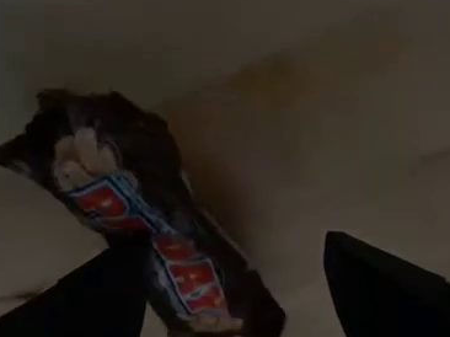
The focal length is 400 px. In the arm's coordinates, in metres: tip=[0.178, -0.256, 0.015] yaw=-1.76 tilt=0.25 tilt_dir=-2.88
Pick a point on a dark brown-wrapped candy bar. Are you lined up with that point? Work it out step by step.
Dark brown-wrapped candy bar: pixel (146, 230)
Going straight down, the gripper lands at: (240, 247)
Offset right in the picture ~ -0.025 m
Offset up in the picture ~ 0.012 m
Picture right, in the arm's axes = (cos(yaw), sin(yaw)) = (cos(-1.76), sin(-1.76)) = (-0.188, -0.982)
Picture up, in the arm's axes = (-sin(yaw), cos(yaw)) = (0.982, -0.188)
Move = offset right * picture right + offset up * picture up = -0.025 * (-0.188, -0.982) + 0.012 * (0.982, -0.188) = (0.016, 0.022) m
New position = tip + move = (0.178, -0.256) + (0.016, 0.022) = (0.194, -0.234) m
Distance to move = sqrt(0.016**2 + 0.022**2) = 0.027 m
Lined up (within 0.02 m)? 0.027 >= 0.02, so no
